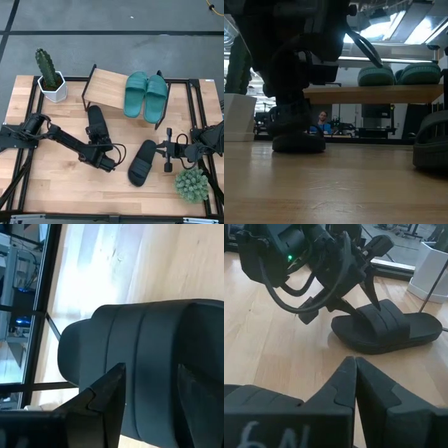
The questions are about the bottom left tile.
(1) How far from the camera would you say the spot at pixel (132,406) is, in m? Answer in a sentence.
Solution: The distance between the lens and the spot at pixel (132,406) is 0.113 m.
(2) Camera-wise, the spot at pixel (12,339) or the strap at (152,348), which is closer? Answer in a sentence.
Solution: Comparing how far the spot at pixel (12,339) and the strap at (152,348) are from the camera, the nearer is the strap at (152,348).
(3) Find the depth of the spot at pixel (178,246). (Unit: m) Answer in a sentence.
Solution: The camera sees the spot at pixel (178,246) at a depth of 0.158 m.
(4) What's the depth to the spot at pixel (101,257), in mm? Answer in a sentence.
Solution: The spot at pixel (101,257) sits 251 mm from the camera.
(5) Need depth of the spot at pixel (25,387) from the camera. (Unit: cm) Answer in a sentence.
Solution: From the lens, the spot at pixel (25,387) is about 22.8 cm away.
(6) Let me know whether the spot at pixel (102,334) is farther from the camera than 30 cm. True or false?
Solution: False
